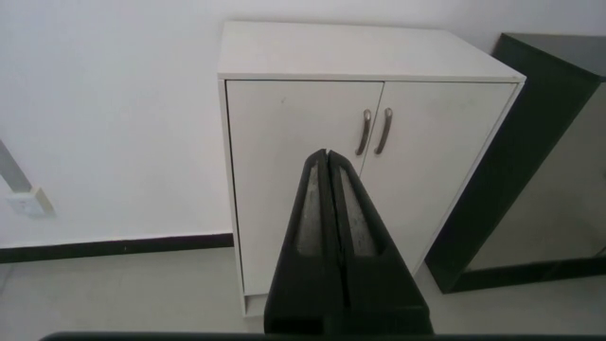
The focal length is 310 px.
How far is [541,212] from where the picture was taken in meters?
0.661

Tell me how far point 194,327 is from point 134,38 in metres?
0.633

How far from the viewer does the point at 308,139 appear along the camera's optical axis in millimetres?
430

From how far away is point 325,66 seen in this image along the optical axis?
0.389 meters

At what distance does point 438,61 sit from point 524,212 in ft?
1.347

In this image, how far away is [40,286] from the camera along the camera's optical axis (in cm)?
78.0

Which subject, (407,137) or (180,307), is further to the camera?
(180,307)

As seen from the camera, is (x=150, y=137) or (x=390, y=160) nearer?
(x=390, y=160)

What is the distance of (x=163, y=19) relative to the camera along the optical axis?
0.513m

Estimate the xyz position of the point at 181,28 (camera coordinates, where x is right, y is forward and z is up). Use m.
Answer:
(-0.203, 0.526, 0.245)

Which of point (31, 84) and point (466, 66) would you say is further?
point (31, 84)

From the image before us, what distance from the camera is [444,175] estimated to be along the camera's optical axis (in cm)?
53.0

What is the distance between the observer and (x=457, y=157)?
1.667 ft

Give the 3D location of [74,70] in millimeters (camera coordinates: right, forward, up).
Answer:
(-397, 543, 180)

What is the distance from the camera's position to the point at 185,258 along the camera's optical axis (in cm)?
85.9

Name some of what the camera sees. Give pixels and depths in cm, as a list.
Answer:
- cabinet (275, 170): 45.4 cm
- handles (365, 134): 43.6 cm

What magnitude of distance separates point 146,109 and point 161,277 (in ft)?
1.500

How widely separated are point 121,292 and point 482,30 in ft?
3.335
